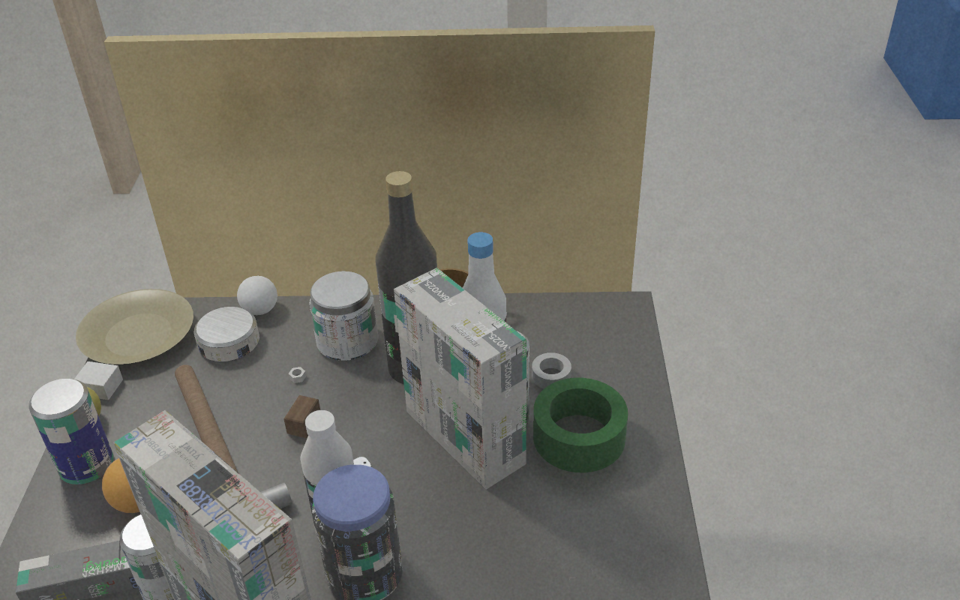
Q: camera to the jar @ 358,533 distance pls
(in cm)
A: around 98.1 cm
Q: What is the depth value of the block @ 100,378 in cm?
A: around 130.4 cm
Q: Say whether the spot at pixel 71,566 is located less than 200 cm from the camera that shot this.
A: yes
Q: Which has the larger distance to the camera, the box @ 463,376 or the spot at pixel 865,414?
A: the spot at pixel 865,414
